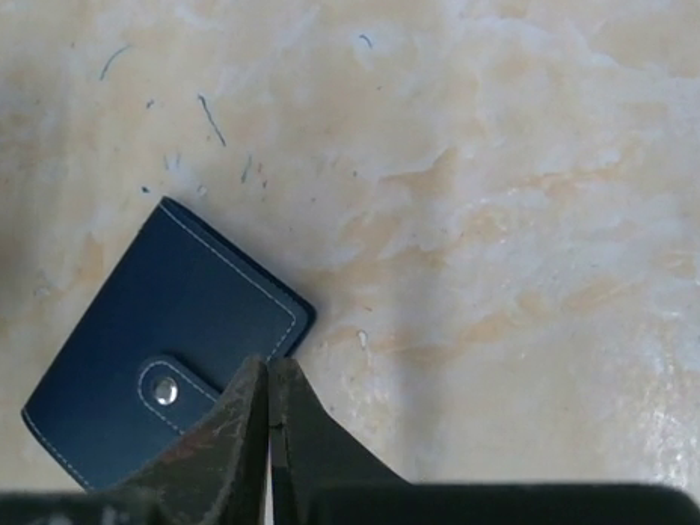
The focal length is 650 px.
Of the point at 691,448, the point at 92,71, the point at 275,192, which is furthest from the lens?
the point at 92,71

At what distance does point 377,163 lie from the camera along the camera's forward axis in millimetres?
238

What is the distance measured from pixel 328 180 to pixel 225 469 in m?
0.171

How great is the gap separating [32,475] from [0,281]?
0.278 feet

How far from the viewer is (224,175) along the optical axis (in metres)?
0.252

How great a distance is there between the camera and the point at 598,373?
0.216 metres

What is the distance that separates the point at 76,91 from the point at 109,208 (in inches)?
2.16

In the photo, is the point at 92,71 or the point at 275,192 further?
the point at 92,71

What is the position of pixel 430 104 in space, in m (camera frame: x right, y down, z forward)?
(0.028, -0.056, 0.236)

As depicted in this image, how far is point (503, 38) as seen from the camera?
232 mm

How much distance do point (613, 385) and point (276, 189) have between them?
0.134 meters

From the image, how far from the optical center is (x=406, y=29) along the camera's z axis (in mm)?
241

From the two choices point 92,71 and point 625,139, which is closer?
point 625,139

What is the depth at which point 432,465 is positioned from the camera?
0.224 metres

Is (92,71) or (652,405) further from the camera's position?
(92,71)

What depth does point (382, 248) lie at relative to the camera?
0.772 ft

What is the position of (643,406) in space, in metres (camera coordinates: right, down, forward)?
(0.091, 0.045, 0.212)

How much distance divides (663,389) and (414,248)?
90 millimetres

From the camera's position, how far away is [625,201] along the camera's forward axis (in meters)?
0.219

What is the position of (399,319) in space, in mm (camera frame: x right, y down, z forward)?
(17, 20, 232)

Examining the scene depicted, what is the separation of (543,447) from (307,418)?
13.9 cm

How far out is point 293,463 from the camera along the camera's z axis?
0.276 feet

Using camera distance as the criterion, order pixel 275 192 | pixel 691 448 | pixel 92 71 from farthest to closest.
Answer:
1. pixel 92 71
2. pixel 275 192
3. pixel 691 448
